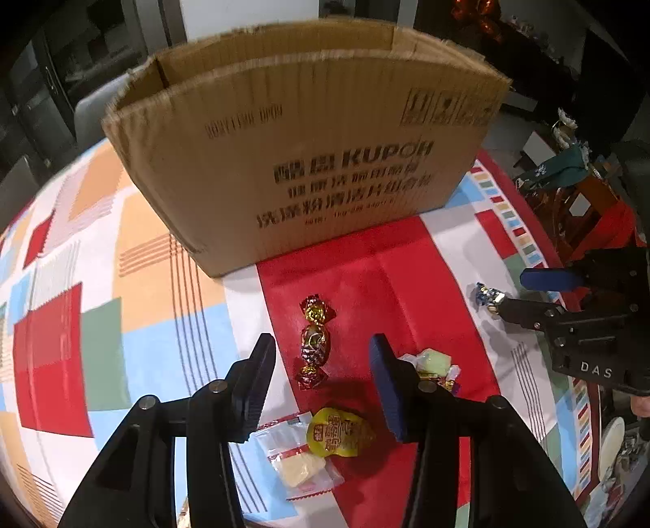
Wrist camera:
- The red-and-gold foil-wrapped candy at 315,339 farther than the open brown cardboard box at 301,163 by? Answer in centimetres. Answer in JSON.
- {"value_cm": 4.4}
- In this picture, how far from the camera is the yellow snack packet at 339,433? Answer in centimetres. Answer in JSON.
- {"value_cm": 13.6}
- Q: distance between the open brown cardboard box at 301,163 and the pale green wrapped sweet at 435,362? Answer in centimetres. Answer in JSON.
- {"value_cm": 15.9}
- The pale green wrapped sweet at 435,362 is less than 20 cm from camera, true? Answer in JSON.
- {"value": true}
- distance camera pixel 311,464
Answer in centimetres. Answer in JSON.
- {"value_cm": 13.3}
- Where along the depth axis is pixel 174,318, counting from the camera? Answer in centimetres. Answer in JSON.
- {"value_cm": 18.1}
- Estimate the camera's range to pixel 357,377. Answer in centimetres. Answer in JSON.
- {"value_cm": 16.8}
